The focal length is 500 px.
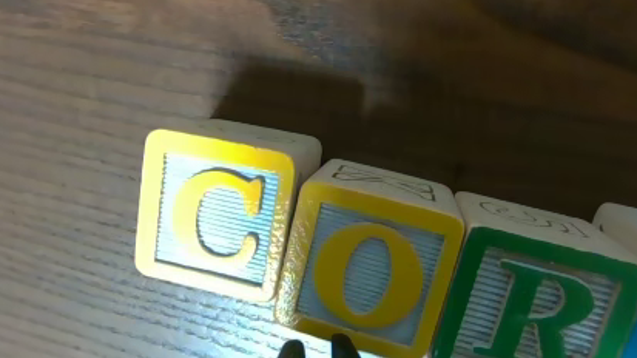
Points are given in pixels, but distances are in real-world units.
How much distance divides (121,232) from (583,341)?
11.0 centimetres

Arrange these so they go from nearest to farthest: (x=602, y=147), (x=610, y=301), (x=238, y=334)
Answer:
(x=610, y=301), (x=602, y=147), (x=238, y=334)

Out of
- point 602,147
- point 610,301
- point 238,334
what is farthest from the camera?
point 238,334

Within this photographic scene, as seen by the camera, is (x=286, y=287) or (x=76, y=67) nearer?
(x=286, y=287)

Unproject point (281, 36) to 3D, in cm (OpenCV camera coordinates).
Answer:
(-0.9, -3.3, 11.7)

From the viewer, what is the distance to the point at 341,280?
0.297 feet

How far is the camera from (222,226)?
3.69 inches

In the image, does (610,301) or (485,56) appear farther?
(485,56)

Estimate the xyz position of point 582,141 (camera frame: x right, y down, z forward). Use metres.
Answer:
(0.056, -0.008, 0.109)

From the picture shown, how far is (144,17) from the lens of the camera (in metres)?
0.12

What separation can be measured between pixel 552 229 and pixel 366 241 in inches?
1.39

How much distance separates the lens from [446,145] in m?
0.11

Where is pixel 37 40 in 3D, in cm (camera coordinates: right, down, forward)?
(-7.2, -3.6, 12.7)

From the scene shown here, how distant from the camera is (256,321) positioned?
0.13m

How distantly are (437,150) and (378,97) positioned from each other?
18 millimetres

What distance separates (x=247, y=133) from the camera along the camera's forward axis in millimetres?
105

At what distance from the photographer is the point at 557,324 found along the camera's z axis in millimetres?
86

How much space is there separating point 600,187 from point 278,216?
7.1cm

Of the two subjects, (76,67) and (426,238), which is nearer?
(426,238)

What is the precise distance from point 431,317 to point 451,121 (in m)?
0.04

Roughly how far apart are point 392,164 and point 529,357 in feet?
0.16

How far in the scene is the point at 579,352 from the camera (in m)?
0.09

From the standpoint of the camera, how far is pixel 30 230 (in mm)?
137
